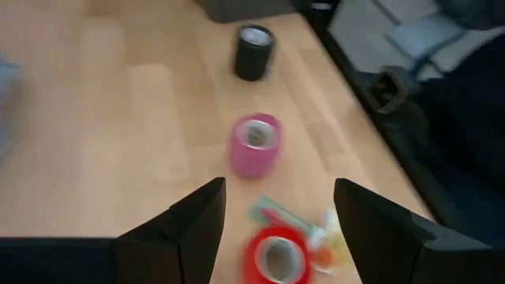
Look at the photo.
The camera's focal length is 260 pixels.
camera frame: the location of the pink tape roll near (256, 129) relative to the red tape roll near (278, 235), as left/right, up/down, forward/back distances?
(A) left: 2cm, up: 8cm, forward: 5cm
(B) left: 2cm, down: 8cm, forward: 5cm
A
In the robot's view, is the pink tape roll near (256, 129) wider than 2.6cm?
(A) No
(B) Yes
B
